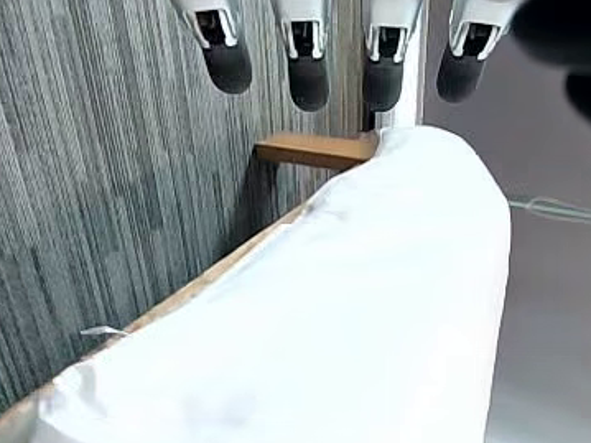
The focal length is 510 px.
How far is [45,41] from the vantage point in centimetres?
66.9

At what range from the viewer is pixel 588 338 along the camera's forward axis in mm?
1494

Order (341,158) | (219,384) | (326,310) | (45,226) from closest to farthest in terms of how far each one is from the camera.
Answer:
(219,384)
(326,310)
(45,226)
(341,158)

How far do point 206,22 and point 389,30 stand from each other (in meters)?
0.051

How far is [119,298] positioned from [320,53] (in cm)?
74.4

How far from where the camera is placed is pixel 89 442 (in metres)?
0.335

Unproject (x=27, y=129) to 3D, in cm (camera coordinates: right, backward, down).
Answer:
(-31.1, -67.2, -11.0)

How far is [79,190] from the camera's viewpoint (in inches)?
29.44

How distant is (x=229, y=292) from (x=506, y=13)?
1.306 ft

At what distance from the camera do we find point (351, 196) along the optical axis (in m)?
0.651

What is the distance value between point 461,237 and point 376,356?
233 mm

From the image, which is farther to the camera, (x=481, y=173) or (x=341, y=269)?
(x=481, y=173)

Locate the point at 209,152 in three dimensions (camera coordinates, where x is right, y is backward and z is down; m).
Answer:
(-0.148, -0.954, -0.124)

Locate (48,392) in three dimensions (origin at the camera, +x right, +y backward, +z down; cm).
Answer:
(-16.6, -39.2, 11.8)

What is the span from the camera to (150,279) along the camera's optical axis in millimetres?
887

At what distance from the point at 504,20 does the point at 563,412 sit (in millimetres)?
1891

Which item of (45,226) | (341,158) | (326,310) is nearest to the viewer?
(326,310)

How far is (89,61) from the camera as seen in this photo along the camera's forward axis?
28.46 inches

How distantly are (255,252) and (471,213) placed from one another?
0.289 metres

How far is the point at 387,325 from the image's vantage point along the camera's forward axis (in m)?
0.463

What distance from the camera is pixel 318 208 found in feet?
2.090

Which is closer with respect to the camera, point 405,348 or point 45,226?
point 405,348
